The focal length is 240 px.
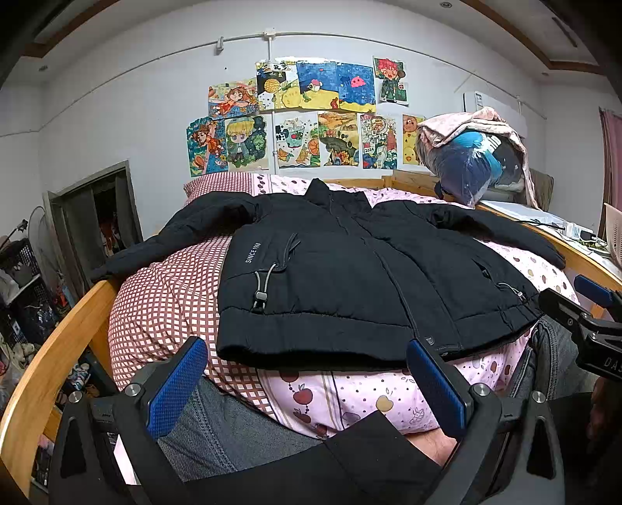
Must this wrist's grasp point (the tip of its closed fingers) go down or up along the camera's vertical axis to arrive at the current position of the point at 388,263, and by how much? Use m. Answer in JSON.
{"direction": "up", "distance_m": 0.046}

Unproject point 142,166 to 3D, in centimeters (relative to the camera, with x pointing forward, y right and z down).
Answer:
(124.9, -112.7, -71.8)

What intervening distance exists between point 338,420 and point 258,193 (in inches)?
27.80

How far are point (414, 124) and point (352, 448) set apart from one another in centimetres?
181.5

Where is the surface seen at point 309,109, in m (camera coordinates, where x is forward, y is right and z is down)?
(1.243, 0.015, -0.994)

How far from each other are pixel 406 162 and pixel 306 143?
2.344 ft

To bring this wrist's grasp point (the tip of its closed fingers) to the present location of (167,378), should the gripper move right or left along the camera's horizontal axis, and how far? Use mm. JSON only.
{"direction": "left", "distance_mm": 51}

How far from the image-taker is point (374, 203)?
84.1 centimetres

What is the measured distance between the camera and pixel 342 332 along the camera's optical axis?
8.84 inches

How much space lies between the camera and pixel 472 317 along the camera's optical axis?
26.1cm

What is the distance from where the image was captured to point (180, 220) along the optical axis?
0.432 metres

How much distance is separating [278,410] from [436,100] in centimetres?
200.4

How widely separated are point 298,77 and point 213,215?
129.6 cm

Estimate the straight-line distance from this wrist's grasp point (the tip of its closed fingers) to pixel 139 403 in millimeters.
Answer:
93

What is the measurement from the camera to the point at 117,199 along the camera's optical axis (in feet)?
4.299

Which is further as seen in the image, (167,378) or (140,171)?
(140,171)

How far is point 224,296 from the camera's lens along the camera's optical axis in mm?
242

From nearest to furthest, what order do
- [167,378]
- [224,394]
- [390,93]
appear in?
[167,378] < [224,394] < [390,93]

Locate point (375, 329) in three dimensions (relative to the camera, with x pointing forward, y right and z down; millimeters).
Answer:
(238, 72, 61)

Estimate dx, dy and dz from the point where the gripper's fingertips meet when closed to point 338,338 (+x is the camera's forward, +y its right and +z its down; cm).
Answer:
(8.8, 3.0, 2.9)

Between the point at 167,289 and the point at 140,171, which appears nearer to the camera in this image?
the point at 167,289

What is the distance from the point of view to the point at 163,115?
3.665ft

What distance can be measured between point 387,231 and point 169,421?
55.9cm

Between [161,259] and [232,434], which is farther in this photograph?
[161,259]

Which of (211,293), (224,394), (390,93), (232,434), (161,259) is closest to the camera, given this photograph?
(232,434)

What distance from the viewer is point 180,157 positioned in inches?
50.18

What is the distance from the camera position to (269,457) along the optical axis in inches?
7.50
